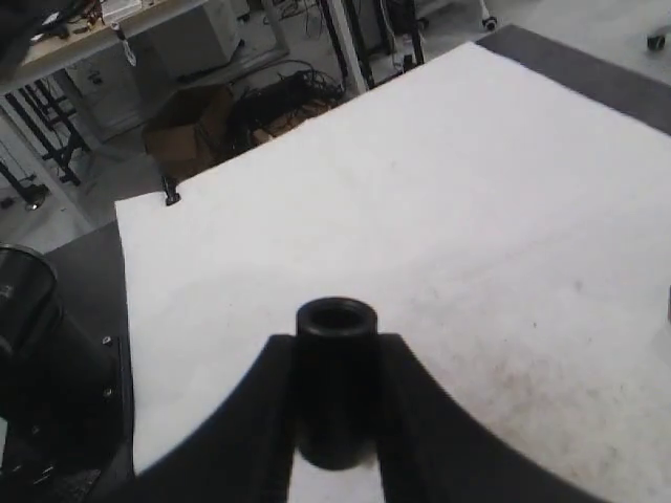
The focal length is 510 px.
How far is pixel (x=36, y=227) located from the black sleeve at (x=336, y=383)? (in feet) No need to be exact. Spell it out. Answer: Eight feet.
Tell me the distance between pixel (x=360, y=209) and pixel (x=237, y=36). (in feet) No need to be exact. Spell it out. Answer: Nine feet.
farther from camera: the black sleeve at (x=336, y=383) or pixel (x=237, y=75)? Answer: Pixel (x=237, y=75).
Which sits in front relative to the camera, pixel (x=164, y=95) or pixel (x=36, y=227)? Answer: Pixel (x=36, y=227).
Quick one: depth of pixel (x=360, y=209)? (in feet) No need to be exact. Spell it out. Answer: Two feet.
